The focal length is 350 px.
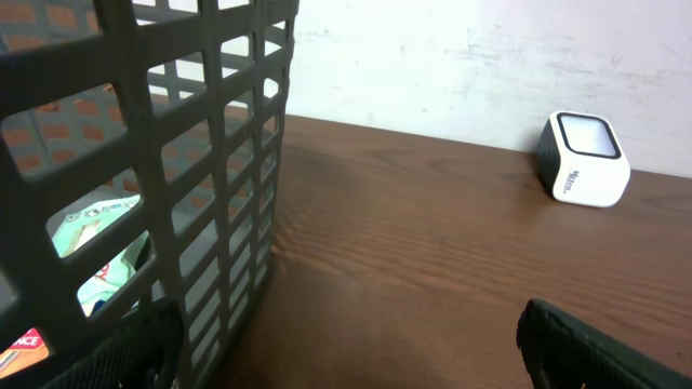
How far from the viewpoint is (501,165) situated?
0.53 metres

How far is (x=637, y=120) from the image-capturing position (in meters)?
0.53

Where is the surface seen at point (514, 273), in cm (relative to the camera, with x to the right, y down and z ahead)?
(16.5, 7.9, 34.8)

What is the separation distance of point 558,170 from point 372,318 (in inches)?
12.77

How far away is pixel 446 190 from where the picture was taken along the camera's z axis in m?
0.46

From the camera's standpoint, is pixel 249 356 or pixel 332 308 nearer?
pixel 249 356

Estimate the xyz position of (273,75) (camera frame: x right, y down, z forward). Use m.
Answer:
(-0.037, -0.059, 0.171)

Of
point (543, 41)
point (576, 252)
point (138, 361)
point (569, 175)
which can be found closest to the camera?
point (138, 361)

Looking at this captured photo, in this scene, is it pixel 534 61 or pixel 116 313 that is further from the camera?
pixel 534 61

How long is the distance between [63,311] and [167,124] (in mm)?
55

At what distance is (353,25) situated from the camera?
0.53 meters

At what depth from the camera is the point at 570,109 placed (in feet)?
1.76

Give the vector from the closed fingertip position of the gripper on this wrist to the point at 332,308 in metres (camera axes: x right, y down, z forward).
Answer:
(-0.013, 0.062, 0.201)

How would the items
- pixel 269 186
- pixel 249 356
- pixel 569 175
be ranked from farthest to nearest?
pixel 569 175
pixel 249 356
pixel 269 186

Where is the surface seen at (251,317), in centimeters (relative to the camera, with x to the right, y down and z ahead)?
(-7.8, 9.9, 28.2)

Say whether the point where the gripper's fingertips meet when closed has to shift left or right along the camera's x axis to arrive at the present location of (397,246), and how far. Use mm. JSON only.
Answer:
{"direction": "right", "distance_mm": 52}

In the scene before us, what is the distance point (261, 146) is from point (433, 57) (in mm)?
430

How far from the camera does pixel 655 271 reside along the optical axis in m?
0.37

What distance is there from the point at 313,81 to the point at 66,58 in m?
0.54

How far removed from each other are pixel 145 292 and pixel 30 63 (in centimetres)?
7.6

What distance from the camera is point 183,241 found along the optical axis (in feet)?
0.42

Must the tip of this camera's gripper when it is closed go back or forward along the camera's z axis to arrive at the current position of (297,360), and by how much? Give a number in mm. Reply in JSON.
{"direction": "forward", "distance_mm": 161}

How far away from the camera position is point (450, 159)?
53.4cm

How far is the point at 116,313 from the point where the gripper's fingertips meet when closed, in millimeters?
68

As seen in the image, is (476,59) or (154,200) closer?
(154,200)

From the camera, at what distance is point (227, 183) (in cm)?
15.5

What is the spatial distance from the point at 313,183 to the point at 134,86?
0.36 m
